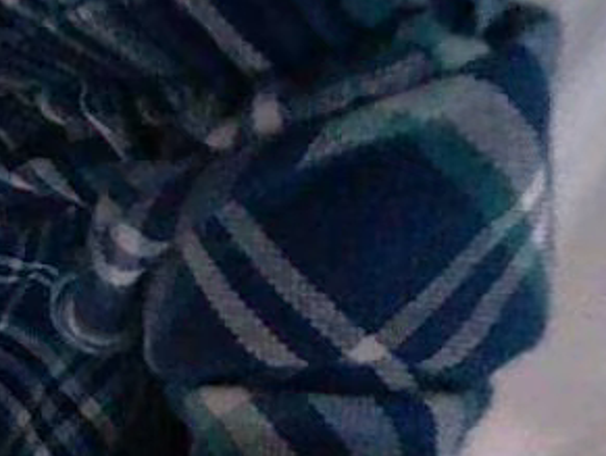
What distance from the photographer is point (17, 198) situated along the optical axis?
4.18 inches

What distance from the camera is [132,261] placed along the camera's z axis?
0.261 feet

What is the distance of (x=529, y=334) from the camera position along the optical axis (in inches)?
2.54

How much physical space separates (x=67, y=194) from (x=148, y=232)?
0.028m

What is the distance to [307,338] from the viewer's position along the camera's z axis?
0.057 meters

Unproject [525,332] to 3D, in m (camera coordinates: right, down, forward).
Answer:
(0.016, 0.008, 0.064)

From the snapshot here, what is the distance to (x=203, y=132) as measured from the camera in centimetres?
6.9

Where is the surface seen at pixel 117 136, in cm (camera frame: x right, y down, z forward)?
(-1.7, -0.9, 7.8)

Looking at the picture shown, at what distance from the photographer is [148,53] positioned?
70 millimetres

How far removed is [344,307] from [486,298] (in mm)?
11

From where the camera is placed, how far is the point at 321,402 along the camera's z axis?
0.057m

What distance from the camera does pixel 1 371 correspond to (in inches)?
4.75

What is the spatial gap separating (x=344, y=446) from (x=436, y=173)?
20 mm

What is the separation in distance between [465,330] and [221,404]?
1.8 cm

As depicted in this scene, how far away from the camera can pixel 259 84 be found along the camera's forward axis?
0.069 meters

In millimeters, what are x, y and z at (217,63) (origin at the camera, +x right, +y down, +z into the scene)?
(-7, -13, 69)
